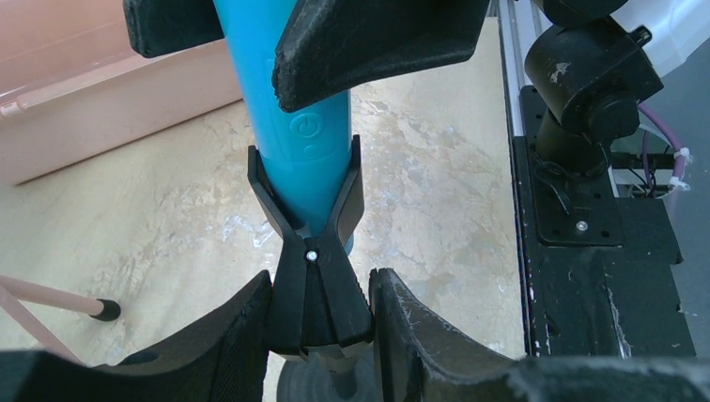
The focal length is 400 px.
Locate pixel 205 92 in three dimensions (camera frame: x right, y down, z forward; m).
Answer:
(-0.179, -0.129, 0.481)

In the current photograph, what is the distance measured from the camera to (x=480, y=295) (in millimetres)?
349

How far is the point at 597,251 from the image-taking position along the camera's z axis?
1.150 feet

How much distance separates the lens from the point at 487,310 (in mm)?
341

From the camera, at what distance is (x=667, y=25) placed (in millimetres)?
270

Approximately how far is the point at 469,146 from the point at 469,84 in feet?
0.326

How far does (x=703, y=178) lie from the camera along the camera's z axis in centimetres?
37.5

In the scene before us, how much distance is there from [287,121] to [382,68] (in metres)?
0.031

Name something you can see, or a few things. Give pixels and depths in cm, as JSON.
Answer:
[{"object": "forked clip", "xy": [311, 290], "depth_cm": 13.0}]

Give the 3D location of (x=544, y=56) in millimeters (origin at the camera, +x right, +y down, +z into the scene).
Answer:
(147, -112, 317)

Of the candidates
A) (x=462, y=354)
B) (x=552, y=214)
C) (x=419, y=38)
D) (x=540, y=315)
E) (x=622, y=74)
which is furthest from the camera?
(x=552, y=214)

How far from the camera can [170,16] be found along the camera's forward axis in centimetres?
9.8

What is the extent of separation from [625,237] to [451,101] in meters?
0.230

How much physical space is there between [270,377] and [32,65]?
1.219 ft

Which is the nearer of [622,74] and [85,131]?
[622,74]

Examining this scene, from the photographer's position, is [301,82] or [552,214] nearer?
[301,82]

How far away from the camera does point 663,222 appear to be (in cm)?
35.5

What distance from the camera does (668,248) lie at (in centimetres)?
34.2
